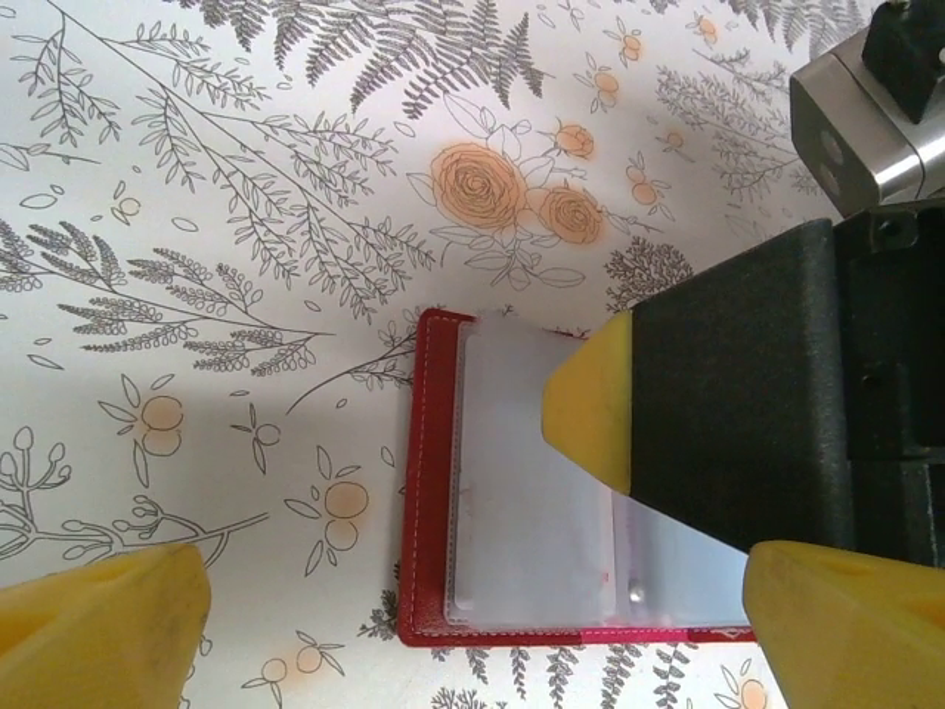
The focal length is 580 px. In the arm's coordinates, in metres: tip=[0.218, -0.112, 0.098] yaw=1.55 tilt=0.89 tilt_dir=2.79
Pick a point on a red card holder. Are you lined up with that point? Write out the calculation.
Red card holder: pixel (424, 550)
Going straight down, the gripper lands at: (379, 573)
Gap right in the image ~ 0.012 m
Gap up in the image ~ 0.006 m
Image right, in the arm's axes = (cos(yaw), sin(yaw)) = (cos(1.55), sin(1.55)) = (0.021, 1.000)
Image up, in the arm's axes = (-sin(yaw), cos(yaw)) = (-1.000, 0.021)
Move = gap right * image right + gap up * image up = 0.012 * (0.021, 1.000) + 0.006 * (-1.000, 0.021) = (-0.006, 0.012) m
Target = tip + move = (0.218, -0.112) + (-0.006, 0.012) = (0.212, -0.100) m
Length of the move = sqrt((-0.006)**2 + 0.012**2) = 0.013 m
Lined up (within 0.02 m)? 0.013 < 0.02, so yes
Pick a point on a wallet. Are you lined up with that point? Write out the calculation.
Wallet: pixel (523, 553)
Going straight down, the gripper lands at: (379, 573)
Gap right in the image ~ 0.043 m
Gap up in the image ~ 0.006 m
Image right, in the arm's axes = (cos(yaw), sin(yaw)) = (cos(1.55), sin(1.55)) = (0.021, 1.000)
Image up, in the arm's axes = (-sin(yaw), cos(yaw)) = (-1.000, 0.021)
Move = gap right * image right + gap up * image up = 0.043 * (0.021, 1.000) + 0.006 * (-1.000, 0.021) = (-0.005, 0.043) m
Target = tip + move = (0.218, -0.112) + (-0.005, 0.043) = (0.213, -0.069) m
Length of the move = sqrt((-0.005)**2 + 0.043**2) = 0.043 m
Lined up (within 0.02 m)? 0.043 >= 0.02, so no
